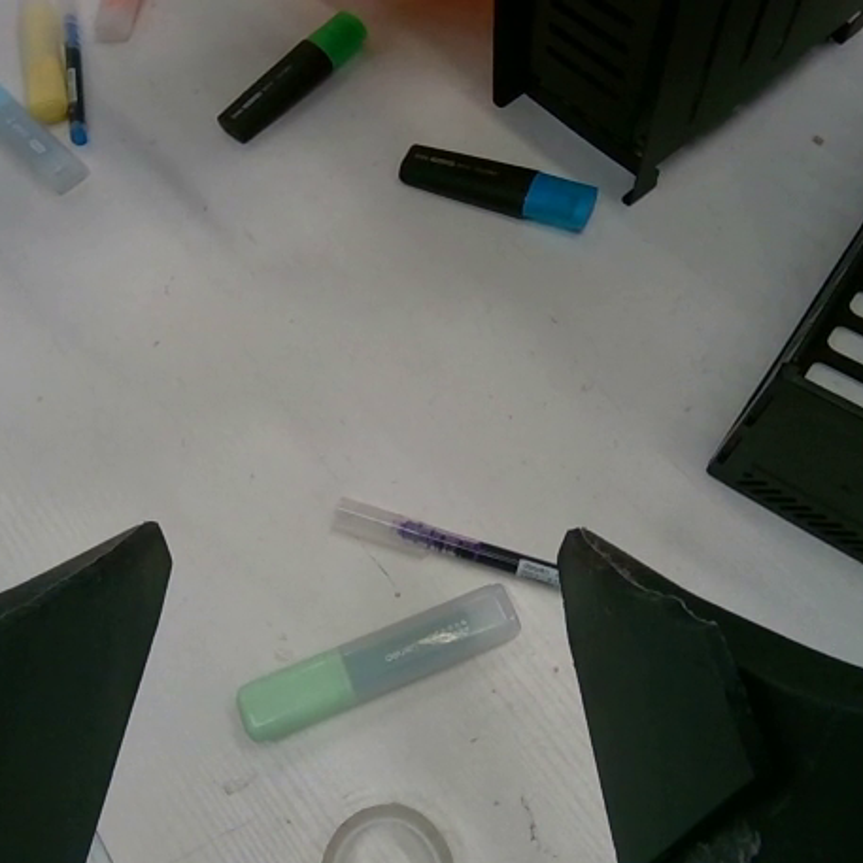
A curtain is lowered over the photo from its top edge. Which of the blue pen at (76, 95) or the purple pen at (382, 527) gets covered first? The blue pen.
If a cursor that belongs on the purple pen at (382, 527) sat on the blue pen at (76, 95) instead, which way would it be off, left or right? Left.
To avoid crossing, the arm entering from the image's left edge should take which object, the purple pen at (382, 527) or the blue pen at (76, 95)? The blue pen.
